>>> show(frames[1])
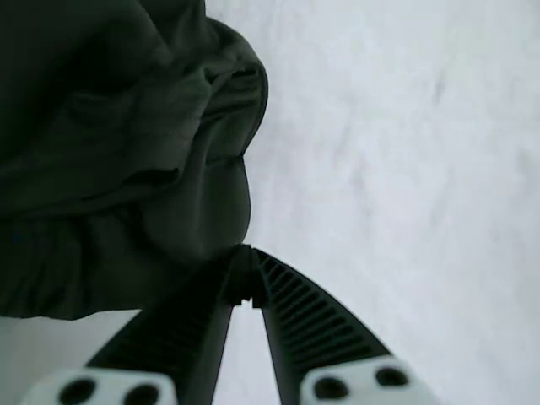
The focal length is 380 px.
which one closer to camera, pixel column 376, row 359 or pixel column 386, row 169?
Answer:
pixel column 376, row 359
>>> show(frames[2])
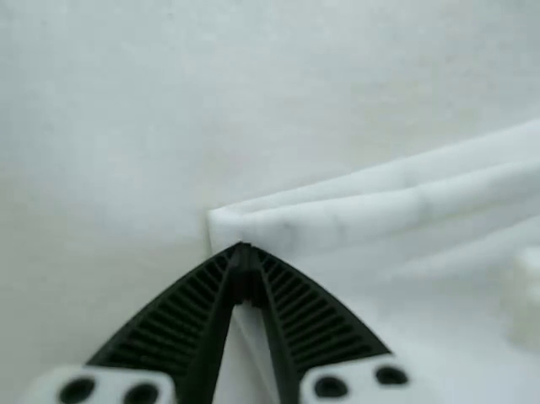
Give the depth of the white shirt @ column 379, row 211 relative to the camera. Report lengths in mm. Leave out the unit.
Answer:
131
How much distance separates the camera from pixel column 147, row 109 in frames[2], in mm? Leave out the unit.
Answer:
123
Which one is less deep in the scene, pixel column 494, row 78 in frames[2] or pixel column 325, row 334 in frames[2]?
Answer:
pixel column 325, row 334 in frames[2]
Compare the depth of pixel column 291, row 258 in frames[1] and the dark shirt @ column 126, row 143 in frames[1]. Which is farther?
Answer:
pixel column 291, row 258 in frames[1]
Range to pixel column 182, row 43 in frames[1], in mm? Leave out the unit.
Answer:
129
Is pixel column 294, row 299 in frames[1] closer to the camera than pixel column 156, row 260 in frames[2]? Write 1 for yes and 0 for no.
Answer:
1
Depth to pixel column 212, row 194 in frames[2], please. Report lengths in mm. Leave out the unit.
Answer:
127
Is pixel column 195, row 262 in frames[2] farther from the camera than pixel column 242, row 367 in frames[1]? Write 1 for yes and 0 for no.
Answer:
0
